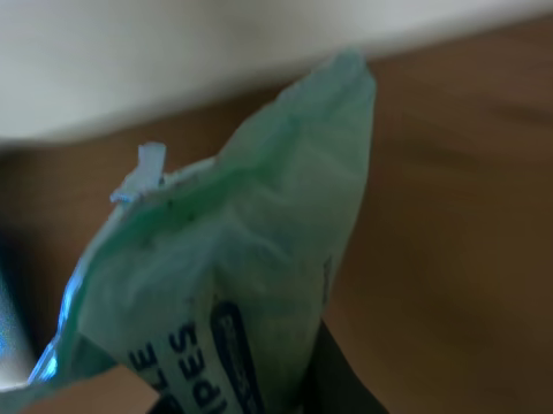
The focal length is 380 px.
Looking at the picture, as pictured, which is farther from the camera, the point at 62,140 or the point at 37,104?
the point at 62,140

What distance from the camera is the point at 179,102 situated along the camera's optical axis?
0.895ft

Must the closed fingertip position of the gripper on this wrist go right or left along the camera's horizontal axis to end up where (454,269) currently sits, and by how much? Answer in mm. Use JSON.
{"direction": "right", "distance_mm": 127}

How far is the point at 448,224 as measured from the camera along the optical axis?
10.57 inches

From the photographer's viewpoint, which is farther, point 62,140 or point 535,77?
point 535,77

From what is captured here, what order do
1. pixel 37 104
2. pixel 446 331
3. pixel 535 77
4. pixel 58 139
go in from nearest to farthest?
pixel 37 104 → pixel 446 331 → pixel 58 139 → pixel 535 77

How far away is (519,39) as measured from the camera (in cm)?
30.2

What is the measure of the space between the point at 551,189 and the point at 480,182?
0.05m

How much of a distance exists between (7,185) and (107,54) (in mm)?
141

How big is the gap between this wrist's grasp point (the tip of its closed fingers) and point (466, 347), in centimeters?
21.0

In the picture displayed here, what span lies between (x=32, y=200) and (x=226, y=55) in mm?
177

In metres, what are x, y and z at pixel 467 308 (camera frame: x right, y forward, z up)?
(0.126, 0.256, -0.068)

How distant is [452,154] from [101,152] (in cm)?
25.9

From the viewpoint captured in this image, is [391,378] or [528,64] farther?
[528,64]

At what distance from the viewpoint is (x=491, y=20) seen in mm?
303

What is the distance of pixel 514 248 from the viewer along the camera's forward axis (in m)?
0.27

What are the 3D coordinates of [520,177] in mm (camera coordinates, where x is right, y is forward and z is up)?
(174, 277, 21)

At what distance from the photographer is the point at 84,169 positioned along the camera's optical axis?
0.27 m

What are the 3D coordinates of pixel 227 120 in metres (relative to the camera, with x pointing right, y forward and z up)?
(-0.038, 0.282, 0.066)

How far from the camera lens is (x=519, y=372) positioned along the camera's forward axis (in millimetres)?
247

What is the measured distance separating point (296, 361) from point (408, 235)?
8.61 inches

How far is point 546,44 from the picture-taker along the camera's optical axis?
11.87 inches

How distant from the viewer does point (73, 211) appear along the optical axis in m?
0.26

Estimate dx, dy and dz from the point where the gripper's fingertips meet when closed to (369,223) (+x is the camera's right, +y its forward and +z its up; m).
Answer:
(0.071, 0.172, 0.023)

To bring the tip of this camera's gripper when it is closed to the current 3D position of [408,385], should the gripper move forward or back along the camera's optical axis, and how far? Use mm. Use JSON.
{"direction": "forward", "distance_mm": 148}

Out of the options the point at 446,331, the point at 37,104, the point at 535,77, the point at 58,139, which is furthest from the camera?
the point at 535,77

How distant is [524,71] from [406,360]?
0.768ft
